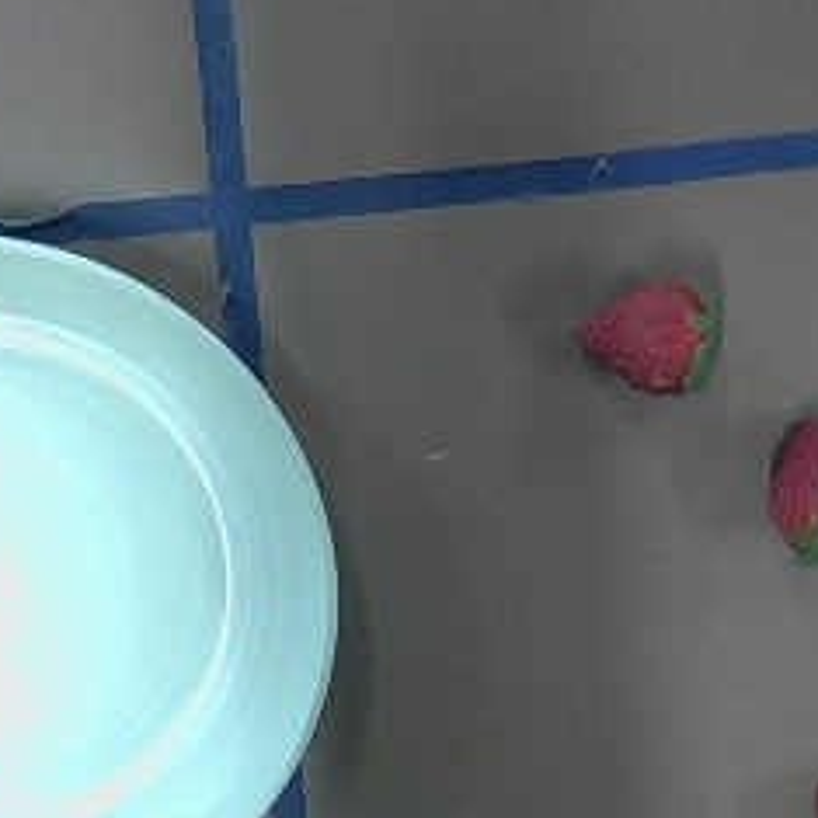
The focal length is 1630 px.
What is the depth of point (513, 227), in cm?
44.1
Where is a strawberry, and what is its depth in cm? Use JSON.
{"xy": [656, 332], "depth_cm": 42.0}
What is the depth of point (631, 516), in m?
0.462
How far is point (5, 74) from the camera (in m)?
0.427
